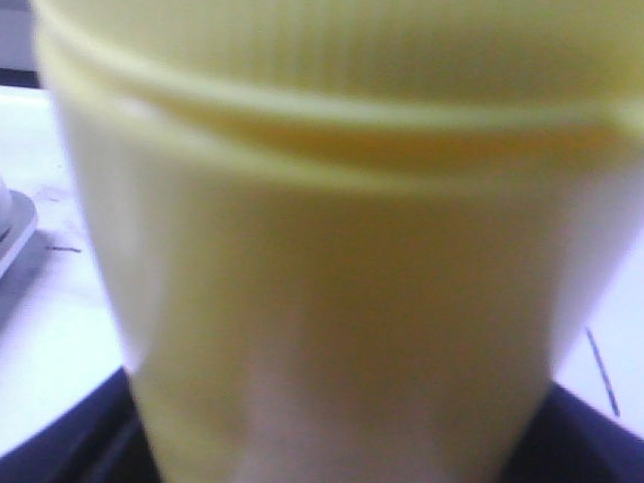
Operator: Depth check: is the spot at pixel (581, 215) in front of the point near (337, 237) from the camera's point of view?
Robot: nope
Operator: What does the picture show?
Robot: A blurry, yellowish, tapered object with a rim fills most of the view, with a white surface behind it and dark shapes at the bottom corners.
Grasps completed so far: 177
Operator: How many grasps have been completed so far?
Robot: 177 grasps
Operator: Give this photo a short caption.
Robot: Blurry yellow container up close
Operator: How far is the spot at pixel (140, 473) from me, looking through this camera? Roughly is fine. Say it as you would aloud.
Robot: ninety-six millimetres
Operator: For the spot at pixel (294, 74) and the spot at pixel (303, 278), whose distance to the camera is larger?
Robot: the spot at pixel (294, 74)
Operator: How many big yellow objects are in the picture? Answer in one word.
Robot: One
